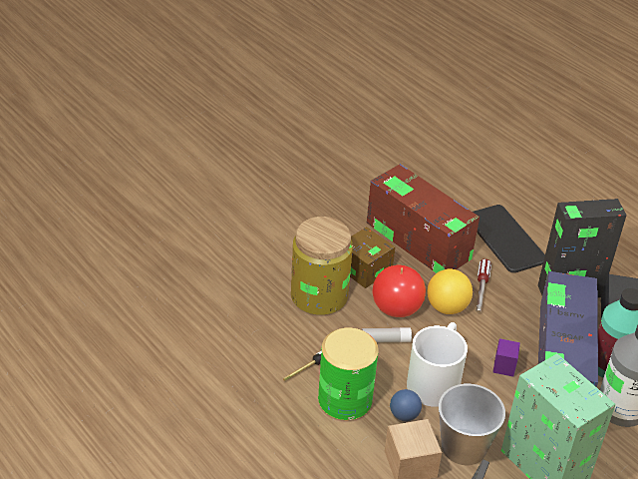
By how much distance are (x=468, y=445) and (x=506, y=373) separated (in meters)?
0.19

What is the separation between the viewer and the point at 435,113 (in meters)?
2.07

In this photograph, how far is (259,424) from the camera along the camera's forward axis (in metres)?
1.52

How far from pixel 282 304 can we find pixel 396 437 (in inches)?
12.81

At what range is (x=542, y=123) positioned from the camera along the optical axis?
2064 millimetres

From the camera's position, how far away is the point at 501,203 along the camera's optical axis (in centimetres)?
189.1

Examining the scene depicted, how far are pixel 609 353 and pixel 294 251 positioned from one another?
46.1cm

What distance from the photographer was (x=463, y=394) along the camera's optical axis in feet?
4.92

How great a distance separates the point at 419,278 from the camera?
5.433 feet

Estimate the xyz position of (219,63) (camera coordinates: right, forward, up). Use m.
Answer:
(-0.187, 2.159, 0.333)

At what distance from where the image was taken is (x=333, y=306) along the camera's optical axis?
1668 mm

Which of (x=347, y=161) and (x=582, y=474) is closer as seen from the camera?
(x=582, y=474)

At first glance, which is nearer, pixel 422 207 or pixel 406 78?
pixel 422 207

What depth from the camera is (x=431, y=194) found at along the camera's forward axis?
5.773 feet

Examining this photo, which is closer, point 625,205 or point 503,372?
point 503,372

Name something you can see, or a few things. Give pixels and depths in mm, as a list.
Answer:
- box [570, 322]: 1598 mm

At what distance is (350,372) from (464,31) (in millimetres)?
1036

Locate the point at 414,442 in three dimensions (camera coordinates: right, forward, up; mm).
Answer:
(120, 1446, -257)
